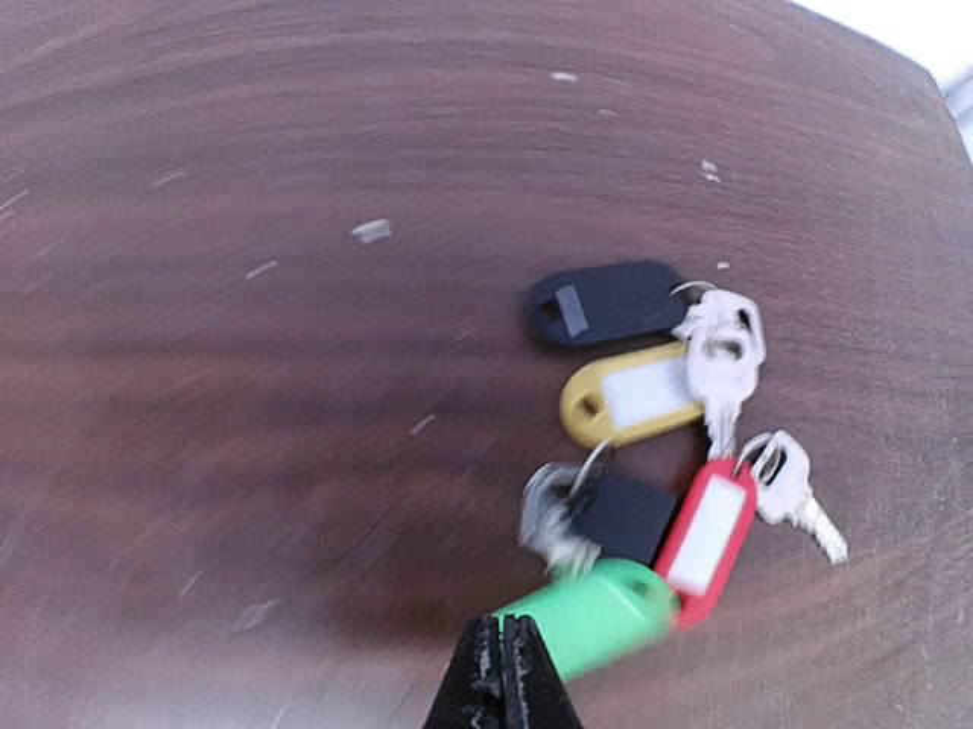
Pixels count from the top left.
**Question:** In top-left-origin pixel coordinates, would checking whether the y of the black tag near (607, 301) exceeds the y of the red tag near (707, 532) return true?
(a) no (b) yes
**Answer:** a

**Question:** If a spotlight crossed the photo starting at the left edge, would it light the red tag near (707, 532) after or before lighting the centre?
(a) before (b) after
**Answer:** b

